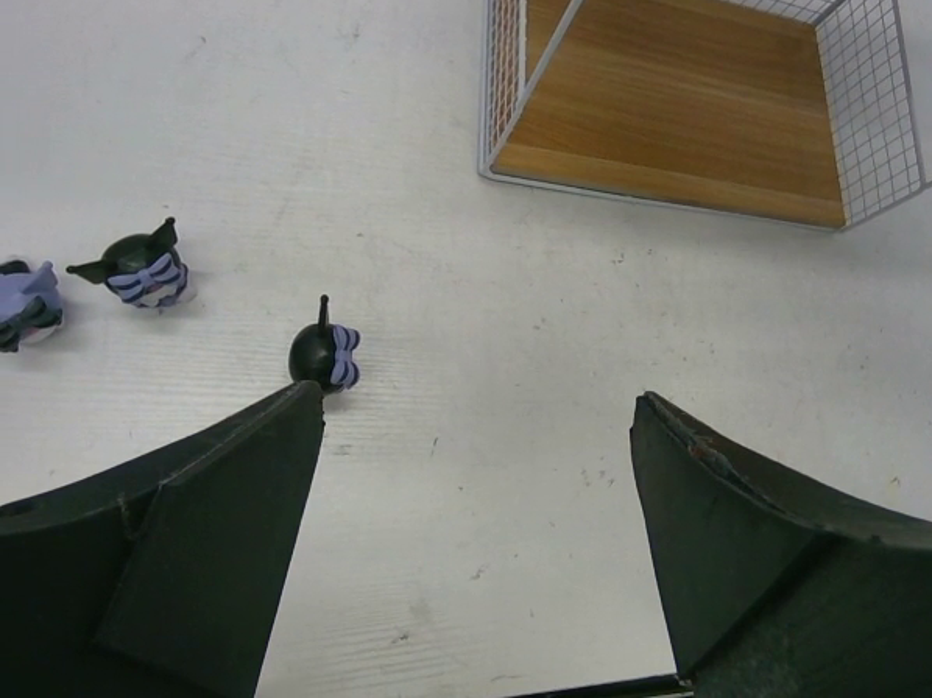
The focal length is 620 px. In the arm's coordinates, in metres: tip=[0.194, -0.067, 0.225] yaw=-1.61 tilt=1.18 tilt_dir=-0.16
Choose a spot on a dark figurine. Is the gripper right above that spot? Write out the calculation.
Dark figurine: at (141, 268)
Going straight down, the gripper lands at: (381, 460)
Error right in the image ≈ -0.126 m
Error up in the image ≈ 0.083 m
Image right, in the arm's axes = (cos(yaw), sin(yaw)) = (cos(-1.61), sin(-1.61)) = (-0.039, -0.999)
Image up, in the arm's axes = (-sin(yaw), cos(yaw)) = (0.999, -0.039)
Move = error right × image right + error up × image up = -0.126 × (-0.039, -0.999) + 0.083 × (0.999, -0.039) = (0.088, 0.123) m
Goal = tip + move = (0.194, -0.067) + (0.088, 0.123) = (0.282, 0.056) m
Length of the move = √(0.088² + 0.123²) = 0.151 m
Lined up (within 0.02 m)? 0.151 ≥ 0.02, so no
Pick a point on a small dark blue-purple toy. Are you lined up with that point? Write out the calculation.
Small dark blue-purple toy: at (323, 346)
Going straight down, the gripper lands at: (381, 460)
Error right in the image ≈ -0.037 m
Error up in the image ≈ 0.051 m
Image right, in the arm's axes = (cos(yaw), sin(yaw)) = (cos(-1.61), sin(-1.61)) = (-0.039, -0.999)
Image up, in the arm's axes = (-sin(yaw), cos(yaw)) = (0.999, -0.039)
Move = error right × image right + error up × image up = -0.037 × (-0.039, -0.999) + 0.051 × (0.999, -0.039) = (0.052, 0.035) m
Goal = tip + move = (0.194, -0.067) + (0.052, 0.035) = (0.246, -0.032) m
Length of the move = √(0.052² + 0.035²) = 0.063 m
Lined up (within 0.02 m)? 0.063 ≥ 0.02, so no
